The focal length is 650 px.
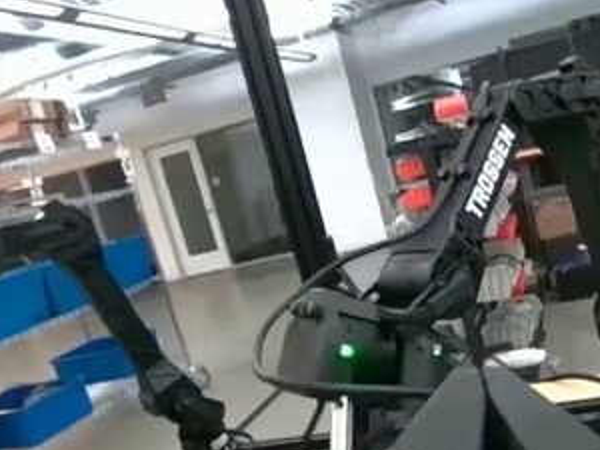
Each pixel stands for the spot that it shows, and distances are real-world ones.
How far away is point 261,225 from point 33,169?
1.696 metres

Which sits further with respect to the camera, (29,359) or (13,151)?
(29,359)

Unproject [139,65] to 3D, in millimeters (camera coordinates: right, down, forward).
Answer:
(-1128, -1143, 5119)

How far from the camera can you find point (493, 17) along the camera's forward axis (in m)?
4.690

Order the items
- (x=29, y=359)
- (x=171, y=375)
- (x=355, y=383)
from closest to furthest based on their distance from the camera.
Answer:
(x=355, y=383) < (x=171, y=375) < (x=29, y=359)

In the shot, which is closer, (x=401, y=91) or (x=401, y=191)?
(x=401, y=191)

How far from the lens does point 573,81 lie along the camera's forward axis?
57.6cm

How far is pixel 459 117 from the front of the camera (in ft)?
10.199

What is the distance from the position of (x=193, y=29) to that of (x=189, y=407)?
4.474m

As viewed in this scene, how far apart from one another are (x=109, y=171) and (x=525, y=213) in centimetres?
265.4

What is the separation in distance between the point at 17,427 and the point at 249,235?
90.00 inches

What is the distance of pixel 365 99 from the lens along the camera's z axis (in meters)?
5.147

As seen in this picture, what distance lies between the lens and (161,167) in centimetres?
525.5

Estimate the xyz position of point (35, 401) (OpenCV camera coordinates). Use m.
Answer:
(-1.286, 0.878, 3.417)

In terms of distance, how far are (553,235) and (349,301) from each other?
3.612 m

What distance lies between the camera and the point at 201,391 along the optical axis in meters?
0.891

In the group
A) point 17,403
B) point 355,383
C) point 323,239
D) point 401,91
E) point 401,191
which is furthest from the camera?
point 401,91

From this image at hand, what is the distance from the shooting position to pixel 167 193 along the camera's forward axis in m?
5.264

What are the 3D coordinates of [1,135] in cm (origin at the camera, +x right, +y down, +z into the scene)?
(-154.3, -45.9, 380.9)

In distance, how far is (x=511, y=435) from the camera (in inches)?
3.02

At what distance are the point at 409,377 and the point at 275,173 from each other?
0.358 meters

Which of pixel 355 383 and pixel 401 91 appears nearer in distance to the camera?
pixel 355 383

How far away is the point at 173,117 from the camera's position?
5197mm
